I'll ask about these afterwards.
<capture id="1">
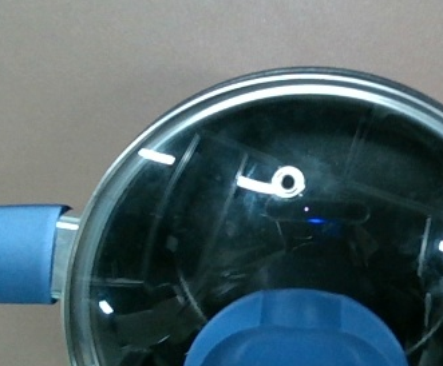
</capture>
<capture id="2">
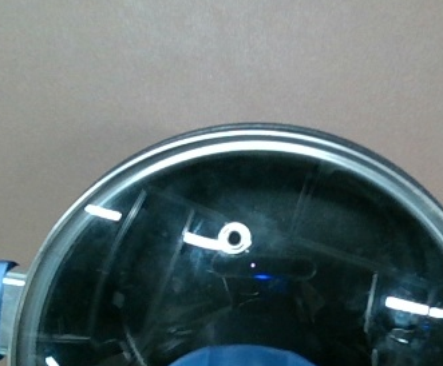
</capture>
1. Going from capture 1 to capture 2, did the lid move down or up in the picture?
Down.
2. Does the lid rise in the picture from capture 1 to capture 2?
No.
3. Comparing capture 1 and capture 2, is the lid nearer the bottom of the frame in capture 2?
Yes.
